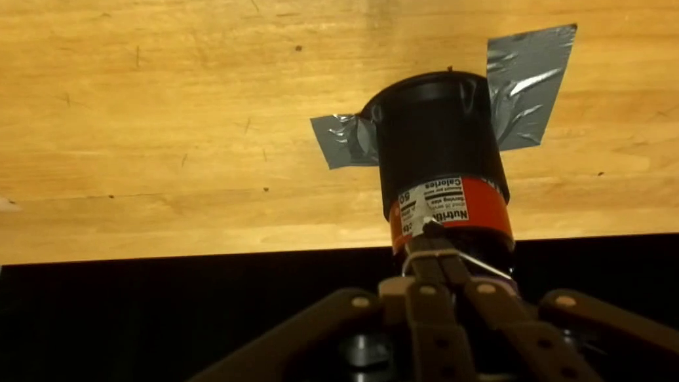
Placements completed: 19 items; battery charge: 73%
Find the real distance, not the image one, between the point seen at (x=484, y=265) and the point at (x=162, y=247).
Approx. 370 mm.
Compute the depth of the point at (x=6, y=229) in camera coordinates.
Approx. 459 mm.
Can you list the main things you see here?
Black cylinder, silver tape, red-labelled container, gripper, wood
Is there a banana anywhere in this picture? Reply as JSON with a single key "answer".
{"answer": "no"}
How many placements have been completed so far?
19 items have been placed so far.
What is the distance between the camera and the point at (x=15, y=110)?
Approx. 312 mm.
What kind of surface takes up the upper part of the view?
A light wooden surface
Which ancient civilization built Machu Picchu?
The Inca
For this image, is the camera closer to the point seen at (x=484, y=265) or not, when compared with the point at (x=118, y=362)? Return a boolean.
True
